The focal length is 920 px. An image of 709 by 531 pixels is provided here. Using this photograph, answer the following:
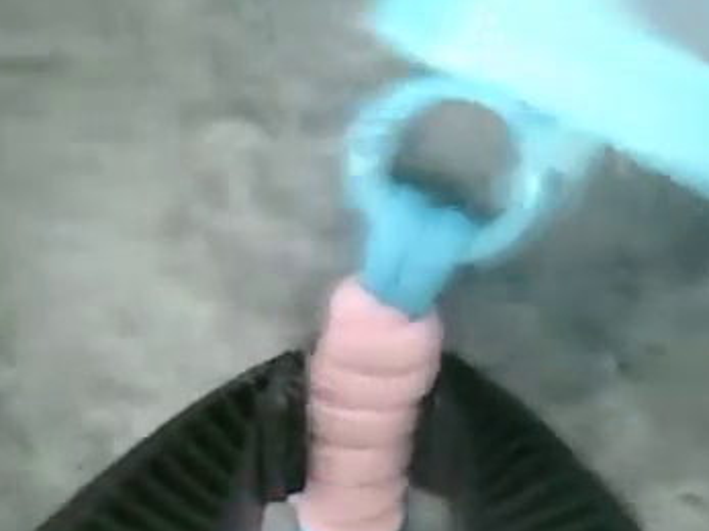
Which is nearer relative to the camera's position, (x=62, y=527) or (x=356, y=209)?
(x=62, y=527)

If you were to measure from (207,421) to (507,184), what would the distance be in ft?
0.153

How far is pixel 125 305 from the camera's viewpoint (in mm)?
124

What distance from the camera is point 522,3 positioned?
0.353ft

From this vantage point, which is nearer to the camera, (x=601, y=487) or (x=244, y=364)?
(x=601, y=487)

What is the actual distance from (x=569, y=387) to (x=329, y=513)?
35 mm

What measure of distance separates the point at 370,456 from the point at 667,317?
4.2 cm

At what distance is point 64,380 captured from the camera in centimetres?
12.8

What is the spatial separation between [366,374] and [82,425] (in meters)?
0.043

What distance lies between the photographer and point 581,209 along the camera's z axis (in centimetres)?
11.4

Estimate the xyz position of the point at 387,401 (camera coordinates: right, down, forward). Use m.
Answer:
(0.004, 0.017, 0.114)

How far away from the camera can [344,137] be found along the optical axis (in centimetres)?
11.4

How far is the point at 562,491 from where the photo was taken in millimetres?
101

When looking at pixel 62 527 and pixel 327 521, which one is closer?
pixel 62 527

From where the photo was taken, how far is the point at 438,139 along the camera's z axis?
113 millimetres

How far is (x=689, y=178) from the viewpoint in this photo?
0.363 feet

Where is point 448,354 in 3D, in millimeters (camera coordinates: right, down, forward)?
(12, 11, 118)

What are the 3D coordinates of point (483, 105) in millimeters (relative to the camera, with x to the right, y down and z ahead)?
(16, -20, 112)

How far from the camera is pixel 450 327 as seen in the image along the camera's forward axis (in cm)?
11.8

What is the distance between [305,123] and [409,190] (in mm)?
15
